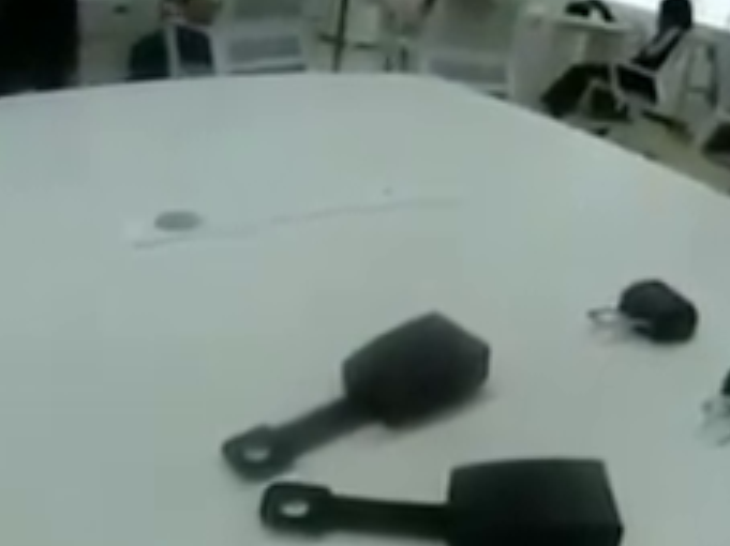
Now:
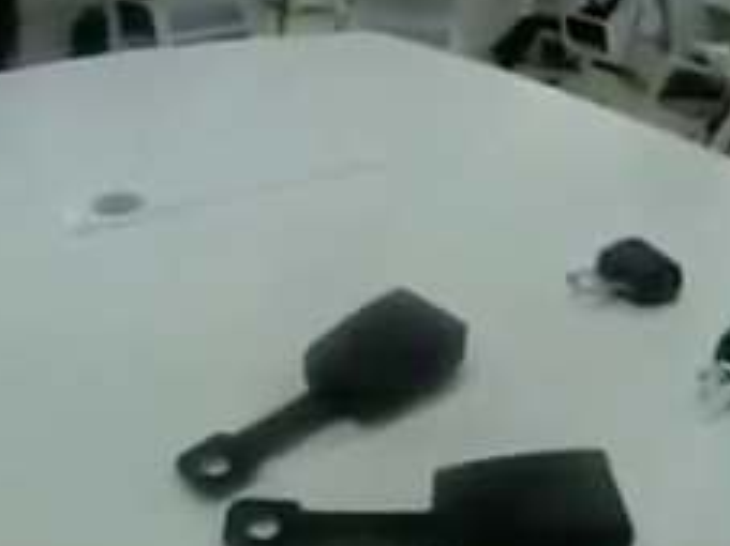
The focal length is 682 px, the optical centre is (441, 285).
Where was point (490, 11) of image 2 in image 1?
[543, 57]
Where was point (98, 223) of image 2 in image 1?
[156, 237]
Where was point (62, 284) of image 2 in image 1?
[123, 288]
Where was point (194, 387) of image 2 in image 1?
[240, 385]
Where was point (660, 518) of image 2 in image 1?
[655, 528]
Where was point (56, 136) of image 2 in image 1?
[118, 154]
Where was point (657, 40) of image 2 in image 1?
[706, 92]
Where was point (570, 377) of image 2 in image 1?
[584, 400]
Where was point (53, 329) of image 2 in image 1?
[112, 326]
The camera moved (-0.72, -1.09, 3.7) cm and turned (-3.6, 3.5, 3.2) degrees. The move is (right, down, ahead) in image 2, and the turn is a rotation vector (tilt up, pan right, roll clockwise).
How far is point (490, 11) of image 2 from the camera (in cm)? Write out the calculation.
In image 1: (543, 57)
Lens distortion: too large to triangulate
Depth by eye ≈ 415.7 cm
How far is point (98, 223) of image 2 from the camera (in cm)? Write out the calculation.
In image 1: (156, 237)
Lens distortion: too large to triangulate
Depth by eye ≈ 45.7 cm
